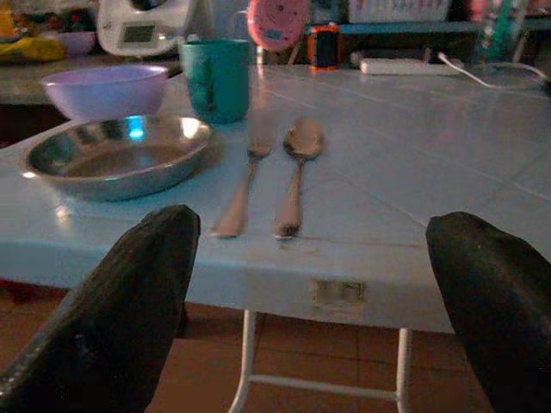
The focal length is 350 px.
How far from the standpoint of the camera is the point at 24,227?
24.4 cm

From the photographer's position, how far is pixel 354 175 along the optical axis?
0.981 ft

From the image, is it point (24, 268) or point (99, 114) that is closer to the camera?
point (24, 268)

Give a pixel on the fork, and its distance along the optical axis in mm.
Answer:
(238, 205), 256 mm

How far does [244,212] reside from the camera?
248 millimetres

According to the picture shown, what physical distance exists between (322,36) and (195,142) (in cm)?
51.3

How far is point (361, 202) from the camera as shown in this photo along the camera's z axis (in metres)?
0.26

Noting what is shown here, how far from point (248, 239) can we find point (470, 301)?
15.5cm

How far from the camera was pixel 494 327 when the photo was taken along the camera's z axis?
7.0 centimetres

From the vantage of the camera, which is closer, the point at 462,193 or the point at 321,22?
the point at 462,193

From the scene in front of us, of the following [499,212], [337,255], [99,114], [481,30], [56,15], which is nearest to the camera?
[337,255]

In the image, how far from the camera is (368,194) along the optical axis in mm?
270

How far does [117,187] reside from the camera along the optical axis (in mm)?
253

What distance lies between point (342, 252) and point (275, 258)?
0.132 ft

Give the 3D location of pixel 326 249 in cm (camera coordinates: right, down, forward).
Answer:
(3.0, 2.8, 21.1)

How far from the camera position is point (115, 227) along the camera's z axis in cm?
24.1

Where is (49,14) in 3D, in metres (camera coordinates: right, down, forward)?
(-0.732, -0.606, 1.119)

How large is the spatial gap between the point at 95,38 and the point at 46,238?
1110 mm
